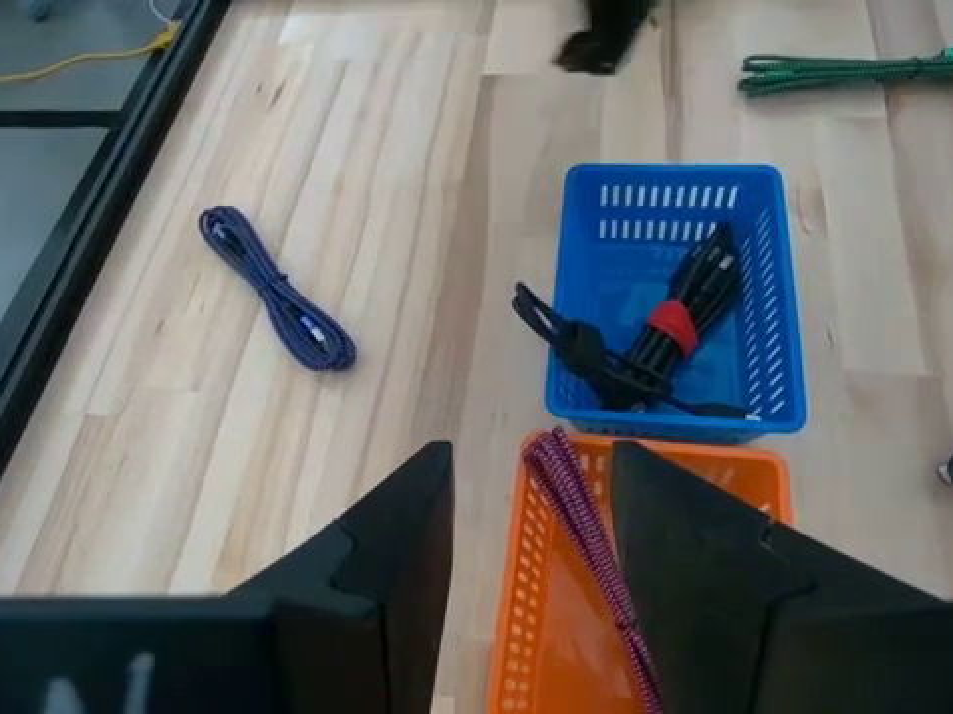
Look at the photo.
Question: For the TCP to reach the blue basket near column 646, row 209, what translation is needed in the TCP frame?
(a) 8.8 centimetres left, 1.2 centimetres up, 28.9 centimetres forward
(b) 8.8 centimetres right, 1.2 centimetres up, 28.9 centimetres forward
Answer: b

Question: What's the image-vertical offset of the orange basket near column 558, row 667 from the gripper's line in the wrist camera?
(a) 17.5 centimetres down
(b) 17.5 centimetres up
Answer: a

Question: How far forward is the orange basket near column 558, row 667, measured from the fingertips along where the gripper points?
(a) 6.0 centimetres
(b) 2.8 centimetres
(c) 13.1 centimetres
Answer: c

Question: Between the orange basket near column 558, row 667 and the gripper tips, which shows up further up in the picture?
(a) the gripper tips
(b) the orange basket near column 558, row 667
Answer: a

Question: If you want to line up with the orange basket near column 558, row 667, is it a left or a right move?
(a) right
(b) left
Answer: a

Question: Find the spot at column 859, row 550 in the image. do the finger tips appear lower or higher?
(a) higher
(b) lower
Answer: a

